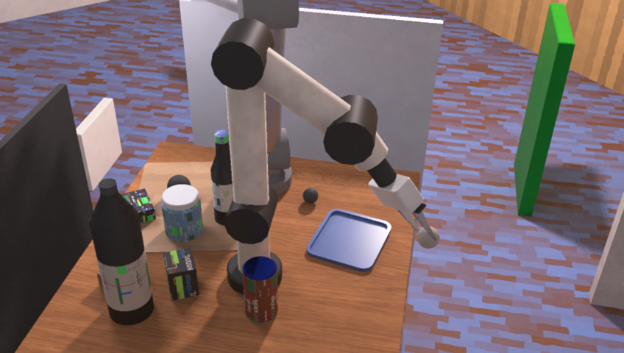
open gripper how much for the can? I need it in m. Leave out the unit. 0.06
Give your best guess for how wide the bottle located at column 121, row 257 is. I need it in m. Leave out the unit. 0.08
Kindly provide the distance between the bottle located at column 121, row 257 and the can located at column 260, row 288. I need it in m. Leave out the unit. 0.26
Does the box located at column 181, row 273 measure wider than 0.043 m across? yes
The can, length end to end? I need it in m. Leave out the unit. 0.13
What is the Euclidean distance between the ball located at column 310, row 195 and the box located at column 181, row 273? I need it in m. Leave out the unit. 0.40
